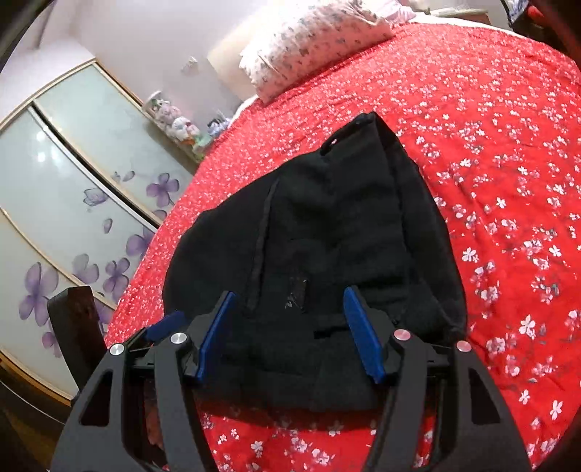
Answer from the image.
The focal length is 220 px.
(1) Find the real distance, not the image one, between the spot at (305,97) and the spot at (101,220). Tell me briefly.
Solution: About 165.3 cm apart.
(2) Tell me the distance from the viewpoint to the spot at (347,341). Tell me briefly.
Solution: Maybe 11.0 cm.
(3) What depth does the camera see the spot at (101,220) at? Answer in a sentence.
Solution: I'd say 126.0 cm.
